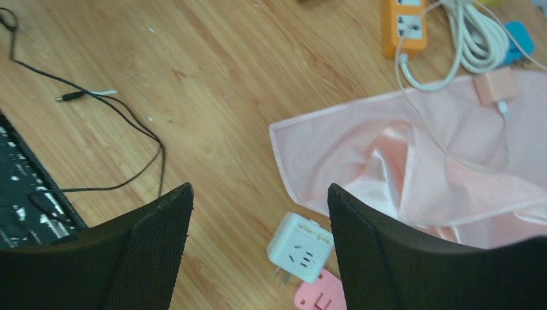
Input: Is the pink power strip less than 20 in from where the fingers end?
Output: Yes
